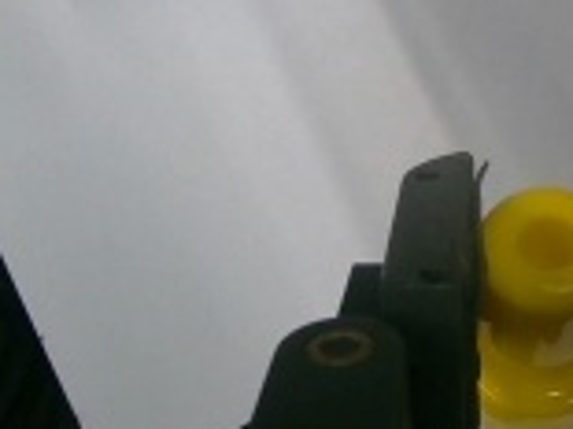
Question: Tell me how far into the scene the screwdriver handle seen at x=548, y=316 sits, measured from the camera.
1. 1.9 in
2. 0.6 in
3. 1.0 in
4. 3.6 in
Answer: 4.

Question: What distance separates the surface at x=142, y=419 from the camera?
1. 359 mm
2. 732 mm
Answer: 1.

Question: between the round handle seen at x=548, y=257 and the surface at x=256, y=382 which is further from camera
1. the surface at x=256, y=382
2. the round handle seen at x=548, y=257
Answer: 1.

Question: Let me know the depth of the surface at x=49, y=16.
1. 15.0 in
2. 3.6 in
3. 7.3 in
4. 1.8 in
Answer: 1.

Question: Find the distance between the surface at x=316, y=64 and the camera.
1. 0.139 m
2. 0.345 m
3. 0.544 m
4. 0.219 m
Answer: 2.

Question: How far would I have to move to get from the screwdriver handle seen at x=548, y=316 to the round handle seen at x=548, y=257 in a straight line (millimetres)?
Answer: 7 mm

